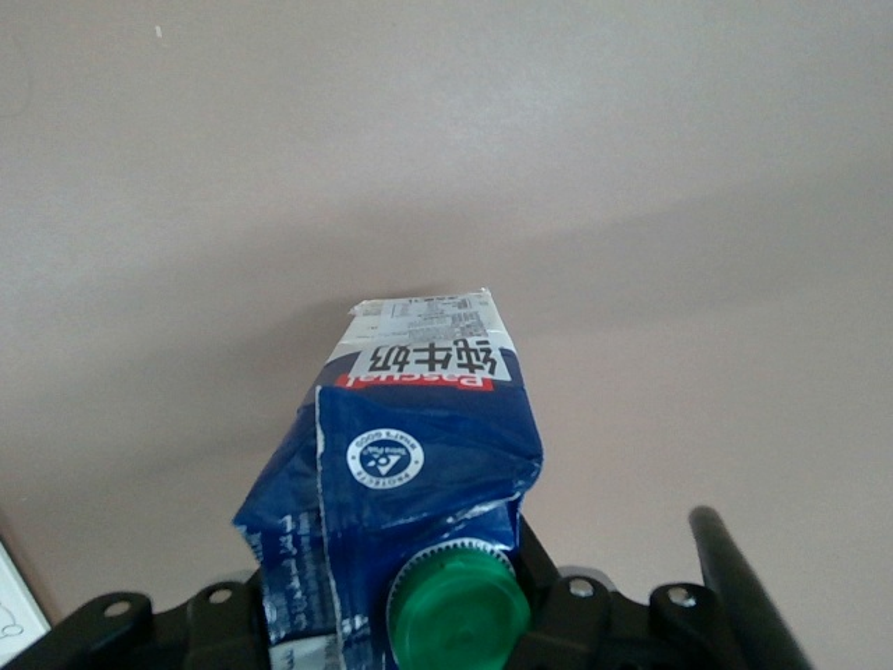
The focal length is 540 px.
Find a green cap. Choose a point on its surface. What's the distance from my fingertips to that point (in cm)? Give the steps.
Where the fingertips would meet: at (414, 533), depth ≈ 16.4 cm
Green cap: at (456, 606), depth ≈ 11.1 cm
Forward = object depth - fingertip depth = 11.1 - 16.4 = -5.3 cm
Right of the fingertips ≈ 1.2 cm
Down from the fingertips ≈ -0.4 cm
Distance = √(forward² + right² + down²) = √((-5.3)² + 1.2² + (-0.4)²) = 5.4 cm
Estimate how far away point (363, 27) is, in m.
0.367
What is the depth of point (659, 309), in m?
0.439
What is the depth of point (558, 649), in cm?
8.9
